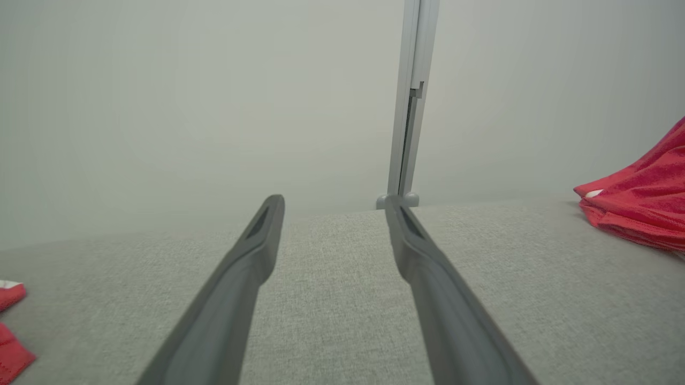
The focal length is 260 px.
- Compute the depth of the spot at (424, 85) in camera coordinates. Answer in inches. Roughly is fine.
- 22 in
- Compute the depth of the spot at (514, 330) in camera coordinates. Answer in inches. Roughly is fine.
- 7 in
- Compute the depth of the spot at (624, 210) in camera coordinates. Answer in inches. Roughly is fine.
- 11 in
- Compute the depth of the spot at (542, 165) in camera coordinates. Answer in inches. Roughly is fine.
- 27 in
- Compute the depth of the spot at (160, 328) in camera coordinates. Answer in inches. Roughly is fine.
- 7 in
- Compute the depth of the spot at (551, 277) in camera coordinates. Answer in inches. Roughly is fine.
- 8 in
